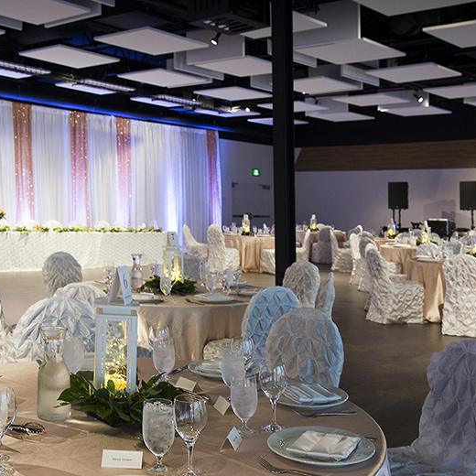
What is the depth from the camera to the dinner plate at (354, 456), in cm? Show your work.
Edge pixels: (267, 445), (374, 445)
Real size parallel to the image plane ≈ 25.4 cm
Size in pixels = 374 - 267 = 107 px
Focal length ≈ 680 px
Depth = focal length × real size / size in pixels = 680 × 25.4 / 107 = 161.4 cm
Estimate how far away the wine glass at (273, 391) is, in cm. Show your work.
Edge pixels: (272, 368), (276, 431)
Real size parallel to the image plane ≈ 16.5 cm
Size in pixels = √((276 - 272)² + (431 - 368)²) = 63 px
Depth = focal length × real size / size in pixels = 680 × 16.5 / 63 = 178.1 cm
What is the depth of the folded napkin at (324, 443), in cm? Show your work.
Edge pixels: (287, 449), (361, 437)
Real size parallel to the image plane ≈ 17.6 cm
Size in pixels = √((361 - 287)² + (449 - 437)²) = 75 px
Depth = focal length × real size / size in pixels = 680 × 17.6 / 75 = 159.6 cm
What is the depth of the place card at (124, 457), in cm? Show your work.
Edge pixels: (101, 458), (142, 460)
Real size parallel to the image plane ≈ 9.2 cm
Size in pixels = √((142 - 101)² + (460 - 458)²) = 41 px
Depth = focal length × real size / size in pixels = 680 × 9.2 / 41 = 152.6 cm
